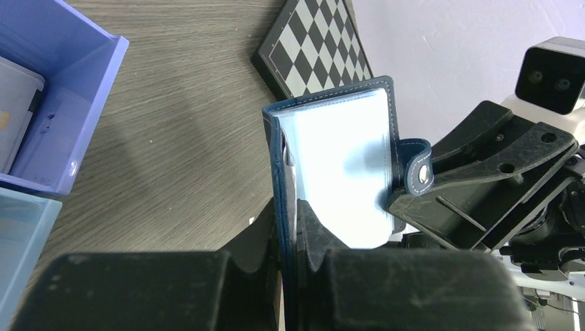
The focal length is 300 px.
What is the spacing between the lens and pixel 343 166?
15.9 centimetres

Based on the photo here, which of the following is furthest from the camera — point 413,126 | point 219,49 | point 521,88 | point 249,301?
point 413,126

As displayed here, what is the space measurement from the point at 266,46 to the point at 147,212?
8.31 inches

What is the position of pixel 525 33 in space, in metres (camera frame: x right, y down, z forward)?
(0.439, -0.250, 0.555)

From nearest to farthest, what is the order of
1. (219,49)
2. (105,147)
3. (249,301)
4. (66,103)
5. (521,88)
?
(249,301)
(66,103)
(105,147)
(521,88)
(219,49)

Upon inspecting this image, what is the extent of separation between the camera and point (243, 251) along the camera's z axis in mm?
80

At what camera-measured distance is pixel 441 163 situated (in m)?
0.201

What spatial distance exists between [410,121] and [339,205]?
2.049 ft

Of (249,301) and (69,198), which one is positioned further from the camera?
(69,198)

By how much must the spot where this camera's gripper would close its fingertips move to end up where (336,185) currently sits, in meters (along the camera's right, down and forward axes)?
(0.027, -0.008, 0.011)

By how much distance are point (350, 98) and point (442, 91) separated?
0.605 m

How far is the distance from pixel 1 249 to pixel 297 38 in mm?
355

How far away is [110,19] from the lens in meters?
0.203

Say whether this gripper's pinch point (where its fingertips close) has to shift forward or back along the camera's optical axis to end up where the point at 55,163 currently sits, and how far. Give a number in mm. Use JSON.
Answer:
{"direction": "back", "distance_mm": 35}

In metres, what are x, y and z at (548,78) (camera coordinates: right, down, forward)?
(0.177, -0.060, 0.204)

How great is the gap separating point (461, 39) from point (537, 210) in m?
0.534

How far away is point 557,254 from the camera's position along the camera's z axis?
26.6 cm

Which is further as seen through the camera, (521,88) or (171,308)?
(521,88)

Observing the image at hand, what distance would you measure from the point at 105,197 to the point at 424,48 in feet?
2.178

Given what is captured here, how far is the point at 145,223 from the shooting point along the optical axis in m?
0.213

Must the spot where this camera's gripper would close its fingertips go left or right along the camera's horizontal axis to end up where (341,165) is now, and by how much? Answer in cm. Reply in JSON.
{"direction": "right", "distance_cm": 2.9}

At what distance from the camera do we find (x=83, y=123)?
11.5cm

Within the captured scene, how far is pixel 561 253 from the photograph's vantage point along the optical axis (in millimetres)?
264

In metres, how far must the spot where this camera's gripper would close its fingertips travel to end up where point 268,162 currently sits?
0.196

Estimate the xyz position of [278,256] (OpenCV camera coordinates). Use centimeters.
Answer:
(-0.4, 2.8, 9.3)

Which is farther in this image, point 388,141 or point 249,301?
point 388,141

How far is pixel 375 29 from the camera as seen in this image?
2.186ft
